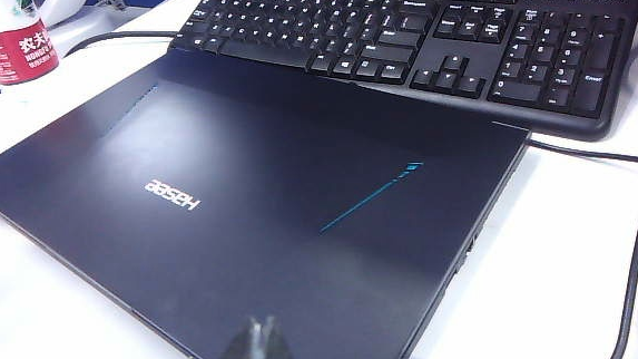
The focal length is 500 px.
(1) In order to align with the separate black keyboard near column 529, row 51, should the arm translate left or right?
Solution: Right.
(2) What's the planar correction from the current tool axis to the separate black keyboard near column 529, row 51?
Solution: Right by 0.179 m, down by 0.078 m.
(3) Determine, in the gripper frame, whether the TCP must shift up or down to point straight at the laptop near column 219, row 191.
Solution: Down.
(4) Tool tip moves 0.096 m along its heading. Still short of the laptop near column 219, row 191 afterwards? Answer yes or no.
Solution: Yes.
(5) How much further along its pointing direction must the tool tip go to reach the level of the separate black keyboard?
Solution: Approximately 0.318 m.
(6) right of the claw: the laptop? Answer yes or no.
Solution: No.
